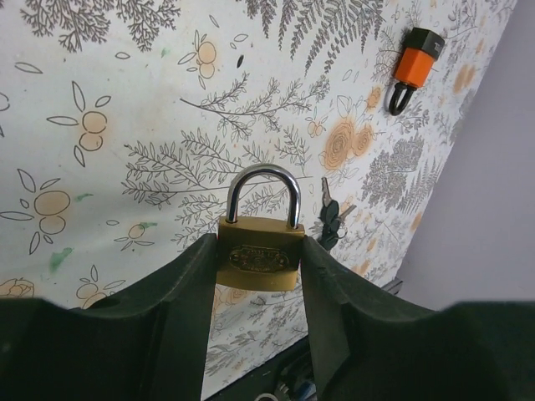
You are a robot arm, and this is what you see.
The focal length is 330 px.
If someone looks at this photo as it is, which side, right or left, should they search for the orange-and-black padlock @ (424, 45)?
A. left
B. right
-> B
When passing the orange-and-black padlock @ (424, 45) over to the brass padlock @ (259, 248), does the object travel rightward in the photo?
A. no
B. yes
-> A
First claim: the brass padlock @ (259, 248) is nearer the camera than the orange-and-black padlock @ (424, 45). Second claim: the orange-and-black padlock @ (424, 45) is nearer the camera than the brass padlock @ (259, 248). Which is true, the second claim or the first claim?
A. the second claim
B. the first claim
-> B
